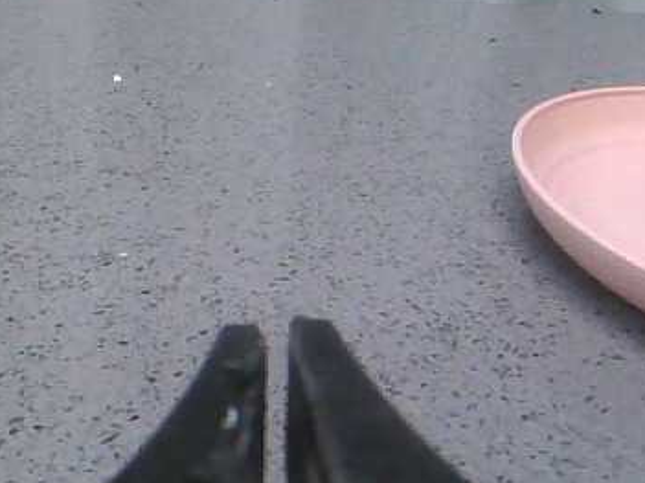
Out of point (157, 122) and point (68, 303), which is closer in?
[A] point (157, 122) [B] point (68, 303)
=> B
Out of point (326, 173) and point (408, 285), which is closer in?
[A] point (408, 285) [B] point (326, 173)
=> A
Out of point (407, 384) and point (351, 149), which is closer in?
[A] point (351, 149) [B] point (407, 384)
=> B
